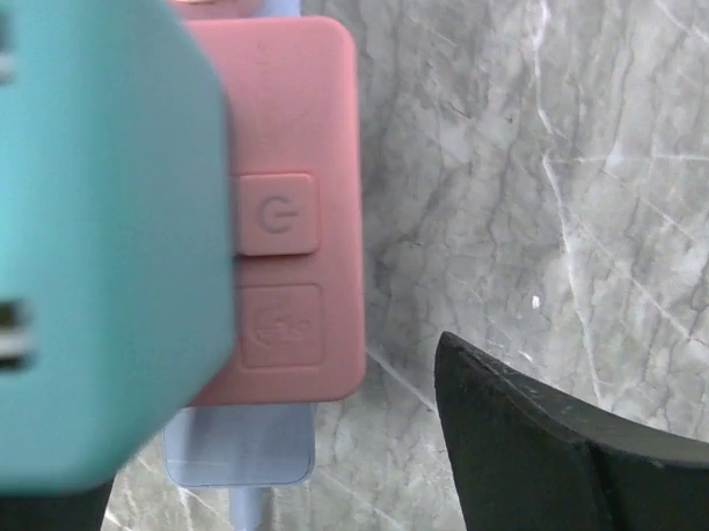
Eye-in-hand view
Operator: Scanning the image from left to right, is the teal plug seen at (28, 251) passed before the pink block seen at (283, 58)?
Robot: Yes
Operator: Moving straight from the camera at a steady speed, which of the pink block seen at (283, 58) or the teal plug seen at (28, 251) would be reached sooner?
Robot: The teal plug
Operator: If x runs from the photo's left edge rightward, is the teal plug seen at (28, 251)'s x minus the pink block seen at (283, 58)'s x positive?
Robot: No
Operator: If depth keying removed only the more distant of the teal plug seen at (28, 251) and the pink block seen at (283, 58), would the pink block seen at (283, 58) disappear from the picture?
Robot: Yes
Operator: If a waterline drawn on the image rose steadily from its bottom edge, which of the pink block seen at (283, 58) or the teal plug seen at (28, 251) would it reach last?
Robot: The pink block
